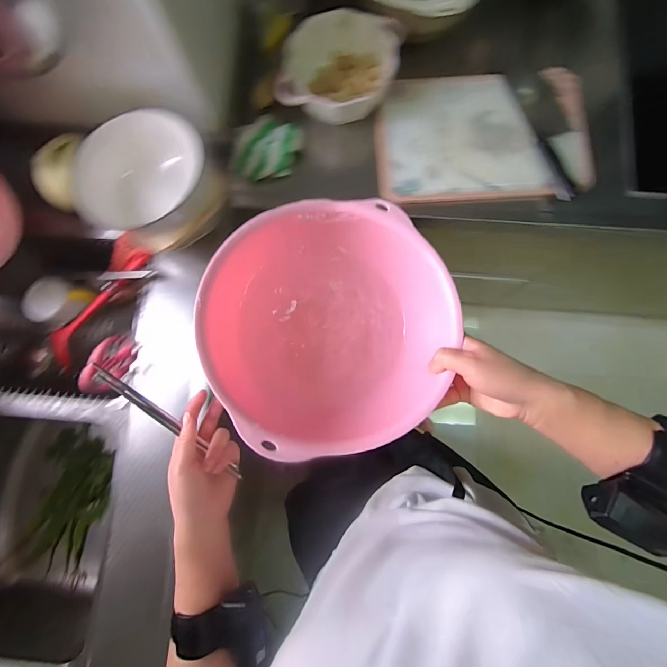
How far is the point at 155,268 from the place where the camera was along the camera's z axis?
2.045ft

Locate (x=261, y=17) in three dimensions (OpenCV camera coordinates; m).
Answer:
(-0.134, -0.586, 0.637)

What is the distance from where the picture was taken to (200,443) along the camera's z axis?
1.265ft

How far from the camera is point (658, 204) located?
69.7 centimetres

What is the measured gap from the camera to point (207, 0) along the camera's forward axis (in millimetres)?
602

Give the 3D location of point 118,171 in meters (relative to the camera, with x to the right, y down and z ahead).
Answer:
(-0.345, -0.259, 0.551)

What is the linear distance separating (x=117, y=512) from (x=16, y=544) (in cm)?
39.7

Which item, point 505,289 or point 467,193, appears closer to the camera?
point 467,193

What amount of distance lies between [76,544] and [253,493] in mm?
490

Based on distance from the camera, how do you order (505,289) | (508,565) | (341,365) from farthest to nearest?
(505,289)
(341,365)
(508,565)

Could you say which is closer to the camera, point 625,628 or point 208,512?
point 625,628

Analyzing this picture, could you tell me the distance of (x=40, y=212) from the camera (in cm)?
65.6

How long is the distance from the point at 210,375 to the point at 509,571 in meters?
0.269

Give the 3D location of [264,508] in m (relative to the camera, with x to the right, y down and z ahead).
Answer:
(-0.230, 0.588, 1.150)

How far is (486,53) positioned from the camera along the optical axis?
2.553 feet

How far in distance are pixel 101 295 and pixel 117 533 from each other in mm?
410

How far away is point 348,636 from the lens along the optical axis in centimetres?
23.7

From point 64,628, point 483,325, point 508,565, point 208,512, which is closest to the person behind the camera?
point 508,565

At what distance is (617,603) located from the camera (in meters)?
0.195

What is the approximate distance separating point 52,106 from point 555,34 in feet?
3.112

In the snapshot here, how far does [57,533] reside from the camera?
2.476 feet

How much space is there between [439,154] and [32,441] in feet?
3.409

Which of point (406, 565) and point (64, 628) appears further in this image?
point (64, 628)
